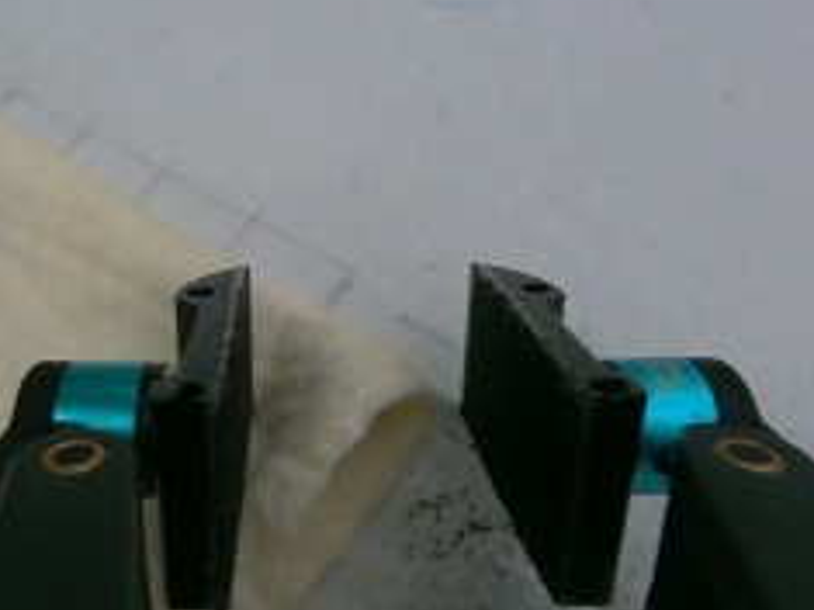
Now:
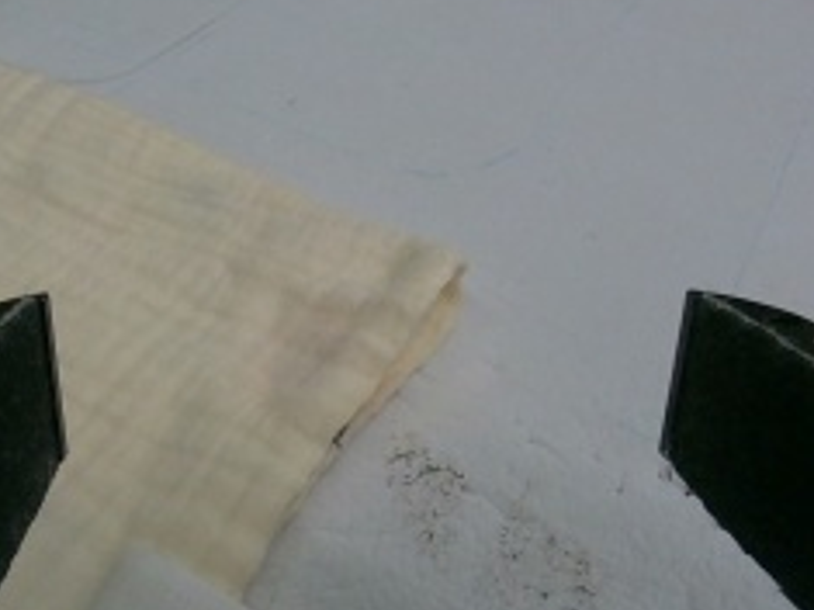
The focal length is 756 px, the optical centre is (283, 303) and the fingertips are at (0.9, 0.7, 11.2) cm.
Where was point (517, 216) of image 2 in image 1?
[600, 69]
